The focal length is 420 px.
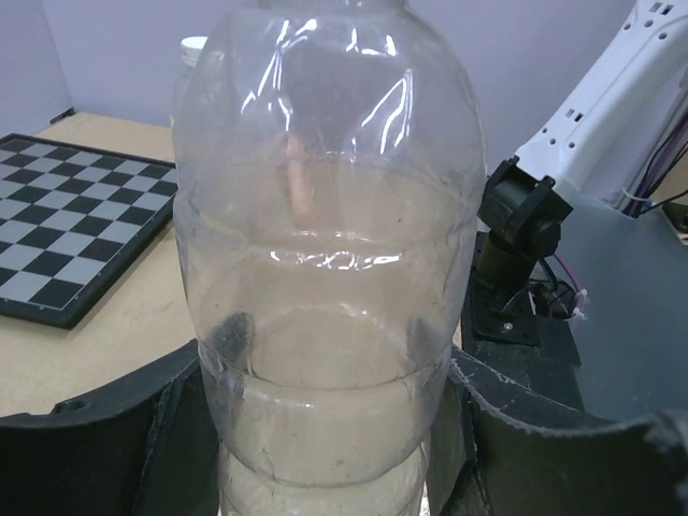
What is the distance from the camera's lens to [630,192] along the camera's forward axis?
0.693 meters

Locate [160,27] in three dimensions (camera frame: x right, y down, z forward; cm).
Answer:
(-31.2, -38.4, 67.9)

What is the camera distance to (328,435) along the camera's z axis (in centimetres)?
6.7

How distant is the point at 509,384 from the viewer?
0.091 meters

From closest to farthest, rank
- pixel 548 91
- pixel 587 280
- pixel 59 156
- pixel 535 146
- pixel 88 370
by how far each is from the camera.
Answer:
pixel 88 370, pixel 535 146, pixel 587 280, pixel 59 156, pixel 548 91

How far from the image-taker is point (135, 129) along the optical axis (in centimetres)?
74.3

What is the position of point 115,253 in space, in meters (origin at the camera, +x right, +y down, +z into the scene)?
(-0.259, -0.009, 0.458)

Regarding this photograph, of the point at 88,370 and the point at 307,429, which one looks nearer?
the point at 307,429

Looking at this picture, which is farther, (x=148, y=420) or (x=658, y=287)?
(x=658, y=287)

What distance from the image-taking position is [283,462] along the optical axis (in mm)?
67

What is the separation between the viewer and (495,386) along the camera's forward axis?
0.290 feet

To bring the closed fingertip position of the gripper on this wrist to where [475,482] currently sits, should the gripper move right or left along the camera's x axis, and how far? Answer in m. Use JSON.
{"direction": "right", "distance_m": 0.032}

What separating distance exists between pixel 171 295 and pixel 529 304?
1.329 feet

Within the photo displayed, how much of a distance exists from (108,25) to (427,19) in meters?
0.528

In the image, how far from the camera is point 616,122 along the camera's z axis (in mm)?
384

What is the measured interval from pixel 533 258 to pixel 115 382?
0.434m

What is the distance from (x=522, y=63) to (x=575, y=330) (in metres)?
0.403

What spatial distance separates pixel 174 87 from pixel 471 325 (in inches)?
25.25

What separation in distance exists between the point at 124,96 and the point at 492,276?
2.366ft

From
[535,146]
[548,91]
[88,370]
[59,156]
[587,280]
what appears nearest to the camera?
[88,370]

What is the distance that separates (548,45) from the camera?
0.602 meters

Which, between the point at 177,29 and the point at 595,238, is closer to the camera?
the point at 595,238

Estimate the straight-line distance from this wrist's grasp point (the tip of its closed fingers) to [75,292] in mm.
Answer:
368

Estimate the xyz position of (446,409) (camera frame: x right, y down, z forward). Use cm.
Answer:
(2.4, 3.6, 10.3)

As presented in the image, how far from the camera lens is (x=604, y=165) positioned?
2.295ft

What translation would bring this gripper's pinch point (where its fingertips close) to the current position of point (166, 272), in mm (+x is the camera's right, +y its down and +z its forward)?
(-202, -12, 325)

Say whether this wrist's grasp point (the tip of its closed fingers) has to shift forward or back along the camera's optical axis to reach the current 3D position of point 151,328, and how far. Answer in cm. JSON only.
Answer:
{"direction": "forward", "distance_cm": 26.3}
